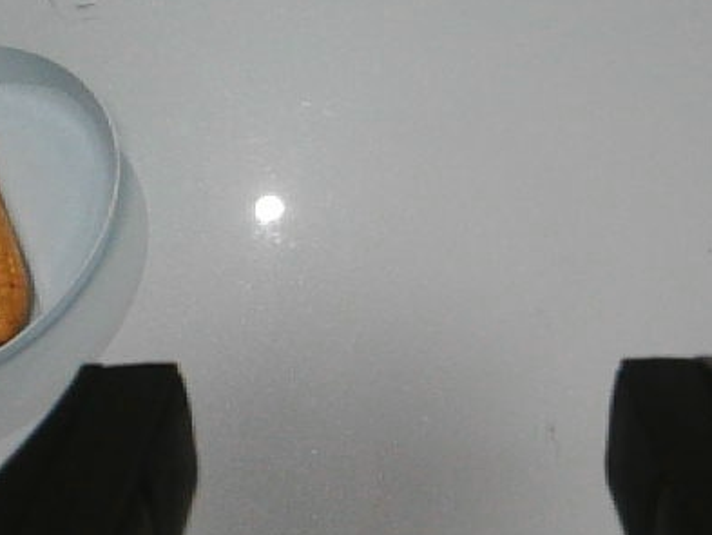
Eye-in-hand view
1. How far away does point (124, 327) sit from the point where this was shot?
15.4 in
2. Estimate how far point (308, 207) lies from point (310, 227) in the physical scene.
0.4 in
3. If I'm looking through this camera, how far away is point (593, 343)?
14.4 in
4. From where this photo was taken, how far away is point (308, 207)?
16.1 in
5. I need to know which of point (281, 115) and point (42, 534) is farther from the camera.
point (281, 115)
6. Estimate how far from the lens point (310, 227) is.
15.9 in
